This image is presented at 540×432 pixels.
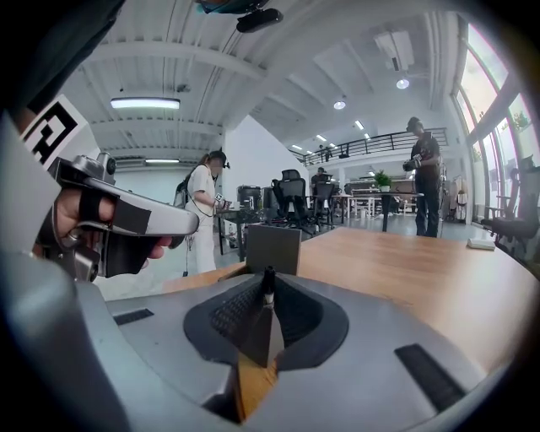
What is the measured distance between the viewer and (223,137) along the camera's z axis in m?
2.70

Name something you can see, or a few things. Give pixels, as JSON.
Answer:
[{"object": "pen", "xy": [267, 280]}, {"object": "holder", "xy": [272, 248]}]

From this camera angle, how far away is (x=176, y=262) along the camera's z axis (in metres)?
1.74

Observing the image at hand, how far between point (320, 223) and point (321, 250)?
2398 millimetres

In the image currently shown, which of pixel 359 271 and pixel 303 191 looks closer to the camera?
pixel 359 271

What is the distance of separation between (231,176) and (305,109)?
5725 mm

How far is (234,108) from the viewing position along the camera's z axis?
1980 mm

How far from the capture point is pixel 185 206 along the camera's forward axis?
3.719ft

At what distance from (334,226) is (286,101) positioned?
232.12 inches

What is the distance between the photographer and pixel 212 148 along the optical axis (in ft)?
11.77

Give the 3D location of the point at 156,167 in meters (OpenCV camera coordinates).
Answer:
(-4.354, -1.786, 3.768)

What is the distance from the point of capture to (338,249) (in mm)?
479

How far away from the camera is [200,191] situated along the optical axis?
42.21 inches

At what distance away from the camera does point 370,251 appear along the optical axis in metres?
0.42

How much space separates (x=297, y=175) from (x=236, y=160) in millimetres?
1716

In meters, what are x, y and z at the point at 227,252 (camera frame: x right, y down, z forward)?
(-0.776, 0.705, 2.200)

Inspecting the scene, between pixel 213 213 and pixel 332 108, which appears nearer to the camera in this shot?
pixel 213 213

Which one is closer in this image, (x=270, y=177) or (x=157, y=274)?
(x=157, y=274)
